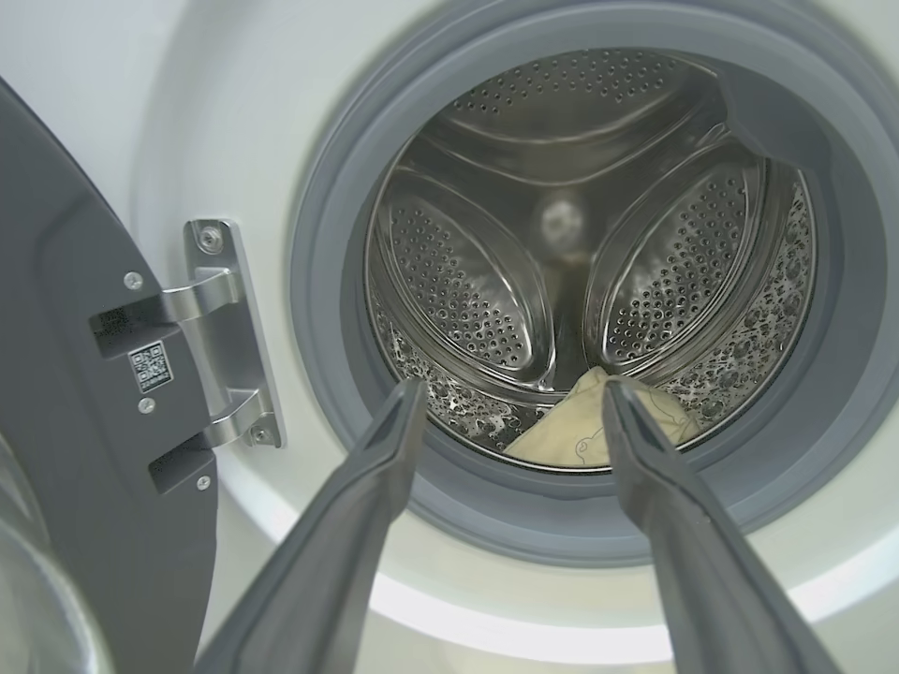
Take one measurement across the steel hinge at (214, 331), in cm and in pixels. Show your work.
True size ≈ 11.7 cm
Edge pixels: (191, 220), (237, 439)
Size in the image = sqrt((237 - 191)^2 + (439 - 220)^2) = 224 px
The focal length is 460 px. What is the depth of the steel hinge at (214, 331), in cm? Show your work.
Depth = focal length * true size / size in the image = 460 * 11.7 / 224 = 24.0 cm
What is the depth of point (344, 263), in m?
0.236
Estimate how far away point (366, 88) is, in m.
0.190
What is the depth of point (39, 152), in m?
0.150
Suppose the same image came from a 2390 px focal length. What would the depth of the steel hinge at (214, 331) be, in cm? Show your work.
Depth = focal length * true size / size in the image = 2390 * 11.7 / 224 = 124.8 cm
